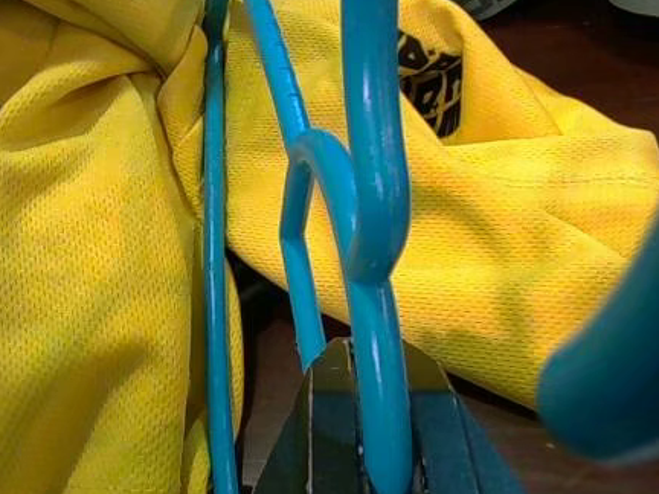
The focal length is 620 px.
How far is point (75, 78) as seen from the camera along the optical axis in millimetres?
151

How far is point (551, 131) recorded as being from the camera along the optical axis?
17.5 cm

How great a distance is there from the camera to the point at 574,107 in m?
0.192

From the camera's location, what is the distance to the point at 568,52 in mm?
233

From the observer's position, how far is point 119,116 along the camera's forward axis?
15.8cm

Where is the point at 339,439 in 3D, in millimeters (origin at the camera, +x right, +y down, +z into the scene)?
(1, 24, 74)

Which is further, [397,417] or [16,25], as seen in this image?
[16,25]

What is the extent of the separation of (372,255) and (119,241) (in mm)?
82

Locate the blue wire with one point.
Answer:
[371,298]

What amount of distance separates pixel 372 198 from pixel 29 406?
0.087 m

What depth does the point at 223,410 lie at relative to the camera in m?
0.144

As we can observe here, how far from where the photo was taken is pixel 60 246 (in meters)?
0.129

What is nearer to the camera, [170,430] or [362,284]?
[362,284]

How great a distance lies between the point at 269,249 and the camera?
0.516ft

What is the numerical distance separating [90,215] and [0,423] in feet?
0.154

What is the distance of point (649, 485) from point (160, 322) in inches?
4.44

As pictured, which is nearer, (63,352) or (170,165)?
(63,352)

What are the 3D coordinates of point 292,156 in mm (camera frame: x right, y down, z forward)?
(-7, -16, 109)
